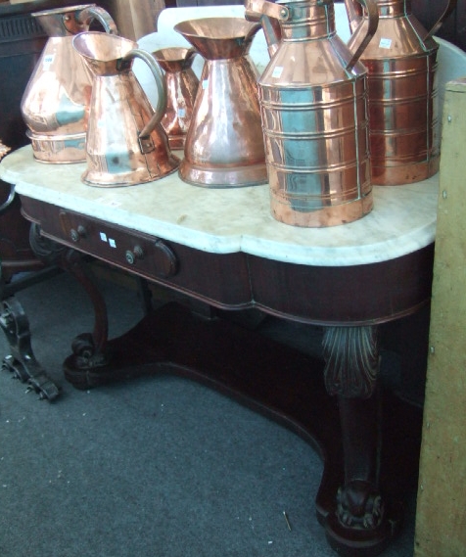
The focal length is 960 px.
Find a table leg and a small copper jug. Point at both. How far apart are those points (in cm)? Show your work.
Table leg: pixel (358, 441), depth: about 200.5 cm
Small copper jug: pixel (223, 108), depth: about 197.3 cm
Difference in the image plane: about 74.4 cm
Depth difference = 200.5 - 197.3 = 3.2 cm
Straight-line distance = sqrt(difference in the image plane^2 + depth difference^2) = sqrt(74.4^2 + 3.2^2) = 74.5 cm
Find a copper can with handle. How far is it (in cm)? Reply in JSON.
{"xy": [62, 86], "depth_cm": 230.0}
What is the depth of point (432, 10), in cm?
201.5
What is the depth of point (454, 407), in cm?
179.9
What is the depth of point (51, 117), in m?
2.298
